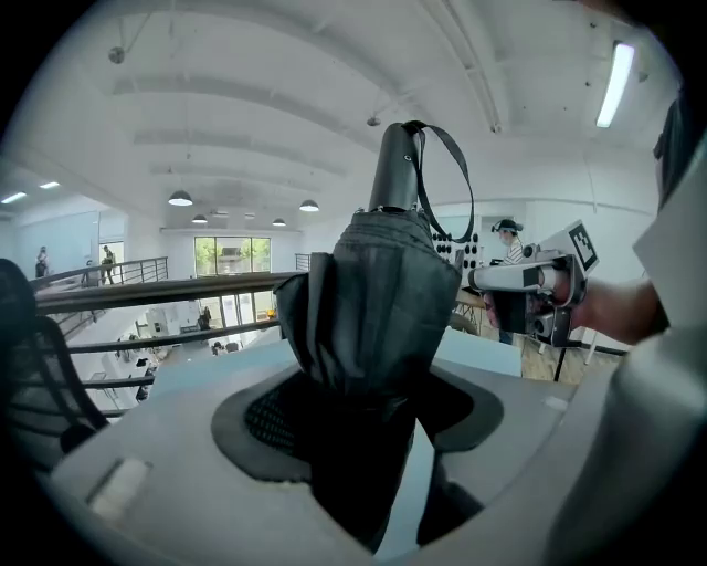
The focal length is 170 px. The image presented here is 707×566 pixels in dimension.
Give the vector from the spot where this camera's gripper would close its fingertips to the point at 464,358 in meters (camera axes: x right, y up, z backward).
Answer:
(0.407, -0.260, -0.431)

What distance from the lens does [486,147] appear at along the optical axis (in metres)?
2.061

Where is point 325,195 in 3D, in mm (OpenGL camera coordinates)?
(-1164, 3074, -5811)

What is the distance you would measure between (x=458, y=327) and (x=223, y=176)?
6064mm

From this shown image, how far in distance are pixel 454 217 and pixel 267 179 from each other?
5643mm

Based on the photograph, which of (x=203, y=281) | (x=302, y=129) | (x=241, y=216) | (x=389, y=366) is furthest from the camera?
(x=241, y=216)

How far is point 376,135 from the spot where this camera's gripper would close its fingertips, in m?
4.328

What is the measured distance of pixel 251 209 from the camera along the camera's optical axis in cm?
545.7

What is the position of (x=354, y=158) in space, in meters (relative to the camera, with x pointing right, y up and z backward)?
(-0.067, 3.136, -3.867)

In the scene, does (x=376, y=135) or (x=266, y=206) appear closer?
(x=376, y=135)

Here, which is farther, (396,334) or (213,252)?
(213,252)

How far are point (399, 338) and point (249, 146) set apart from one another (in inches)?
187.30

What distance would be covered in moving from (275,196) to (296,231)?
218.6 centimetres

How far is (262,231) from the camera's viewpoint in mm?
6419

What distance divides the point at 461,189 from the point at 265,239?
7.215 metres

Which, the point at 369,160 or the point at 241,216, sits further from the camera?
the point at 241,216

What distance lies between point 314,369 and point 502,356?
805 mm

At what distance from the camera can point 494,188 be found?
6.976 feet

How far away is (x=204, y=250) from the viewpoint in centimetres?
524.0

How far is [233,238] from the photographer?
5.904 metres

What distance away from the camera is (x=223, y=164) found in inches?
121.98

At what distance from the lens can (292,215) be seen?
6563mm

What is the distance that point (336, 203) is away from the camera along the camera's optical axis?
536.6 centimetres

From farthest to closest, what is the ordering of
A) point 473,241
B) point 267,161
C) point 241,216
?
point 241,216
point 473,241
point 267,161

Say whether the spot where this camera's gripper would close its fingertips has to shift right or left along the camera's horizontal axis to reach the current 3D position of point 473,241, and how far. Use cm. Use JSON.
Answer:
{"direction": "right", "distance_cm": 329.5}

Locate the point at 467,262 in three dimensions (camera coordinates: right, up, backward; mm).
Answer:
(3218, 430, -4311)

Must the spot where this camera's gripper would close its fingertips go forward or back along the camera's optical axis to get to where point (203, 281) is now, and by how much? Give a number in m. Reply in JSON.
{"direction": "forward", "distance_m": 0.408}
